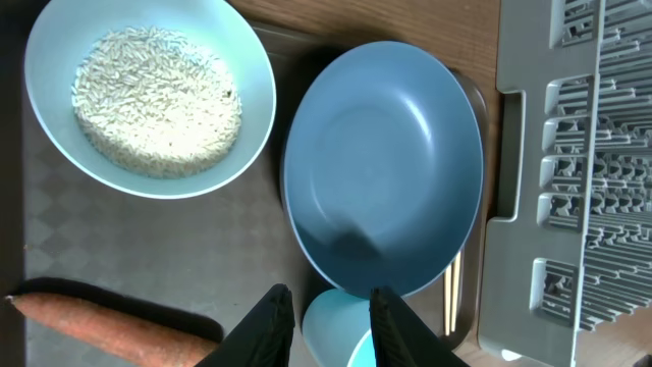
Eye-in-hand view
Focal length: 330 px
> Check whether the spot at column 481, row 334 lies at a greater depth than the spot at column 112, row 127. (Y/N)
Y
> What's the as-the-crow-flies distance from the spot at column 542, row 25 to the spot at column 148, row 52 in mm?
382 mm
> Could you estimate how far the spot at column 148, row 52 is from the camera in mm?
200 mm, roughly.
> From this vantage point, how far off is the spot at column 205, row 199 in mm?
Maybe 234 mm.
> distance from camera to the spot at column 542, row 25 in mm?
Depth: 351 mm.
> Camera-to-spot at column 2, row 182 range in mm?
Depth: 179 mm.
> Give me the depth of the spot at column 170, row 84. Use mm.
Maybe 207 mm.
